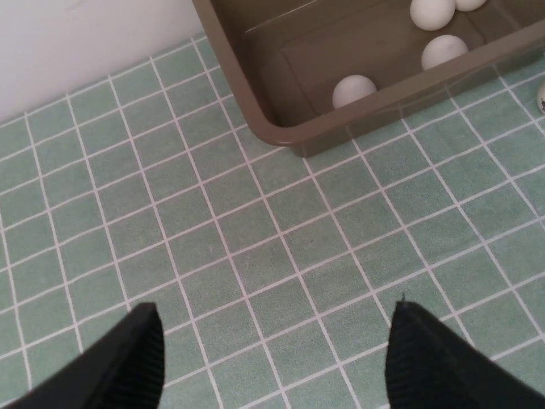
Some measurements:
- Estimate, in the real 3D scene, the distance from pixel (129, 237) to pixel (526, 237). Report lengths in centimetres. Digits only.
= 33.3
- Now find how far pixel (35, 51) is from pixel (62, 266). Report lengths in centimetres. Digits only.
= 20.7
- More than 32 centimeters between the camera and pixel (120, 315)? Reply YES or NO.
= YES.
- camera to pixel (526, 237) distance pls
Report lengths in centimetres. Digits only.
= 40.9
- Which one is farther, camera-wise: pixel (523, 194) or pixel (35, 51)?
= pixel (35, 51)
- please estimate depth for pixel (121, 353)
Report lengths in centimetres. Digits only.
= 9.0
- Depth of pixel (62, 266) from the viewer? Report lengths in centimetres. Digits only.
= 46.0
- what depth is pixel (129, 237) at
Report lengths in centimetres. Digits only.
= 46.1
